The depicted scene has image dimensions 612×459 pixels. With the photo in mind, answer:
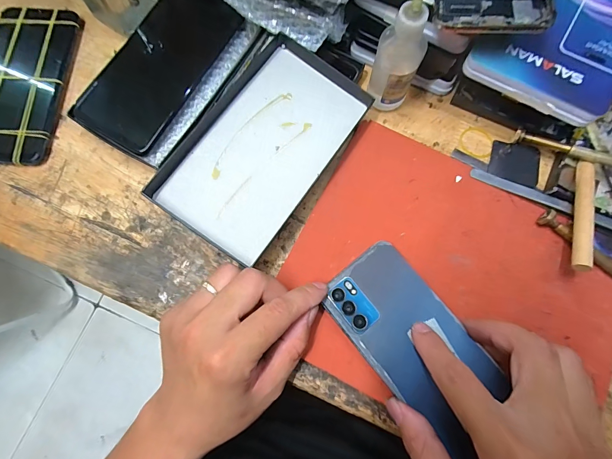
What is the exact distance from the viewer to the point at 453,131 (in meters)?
0.297

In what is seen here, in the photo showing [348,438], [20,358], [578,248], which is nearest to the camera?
[578,248]

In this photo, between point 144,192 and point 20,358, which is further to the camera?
point 20,358

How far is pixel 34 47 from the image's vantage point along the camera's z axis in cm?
29.9

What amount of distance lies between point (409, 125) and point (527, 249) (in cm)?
14.2

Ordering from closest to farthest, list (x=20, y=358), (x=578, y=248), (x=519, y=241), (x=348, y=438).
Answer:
1. (x=578, y=248)
2. (x=519, y=241)
3. (x=348, y=438)
4. (x=20, y=358)

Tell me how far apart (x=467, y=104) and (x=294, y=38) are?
0.162 meters

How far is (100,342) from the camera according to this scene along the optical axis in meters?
0.908

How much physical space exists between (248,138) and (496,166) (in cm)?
21.2

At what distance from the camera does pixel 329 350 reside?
0.256 metres

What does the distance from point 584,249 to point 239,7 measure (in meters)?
0.325

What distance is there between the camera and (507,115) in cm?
29.8

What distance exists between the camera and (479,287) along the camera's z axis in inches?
10.36

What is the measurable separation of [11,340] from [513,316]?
1.172 meters

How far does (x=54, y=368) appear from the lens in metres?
0.912

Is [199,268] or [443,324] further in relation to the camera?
[199,268]

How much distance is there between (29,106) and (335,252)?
291 millimetres

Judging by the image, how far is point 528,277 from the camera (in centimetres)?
26.6

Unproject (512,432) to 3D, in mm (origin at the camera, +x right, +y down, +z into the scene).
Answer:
(106, 104, 172)

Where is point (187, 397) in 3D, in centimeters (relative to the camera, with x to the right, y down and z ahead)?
(-7.5, 10.7, 21.2)

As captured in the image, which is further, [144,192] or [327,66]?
[327,66]

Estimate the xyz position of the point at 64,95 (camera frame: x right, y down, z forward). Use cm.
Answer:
(-21.4, -11.9, 29.7)

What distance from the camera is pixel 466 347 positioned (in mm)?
238
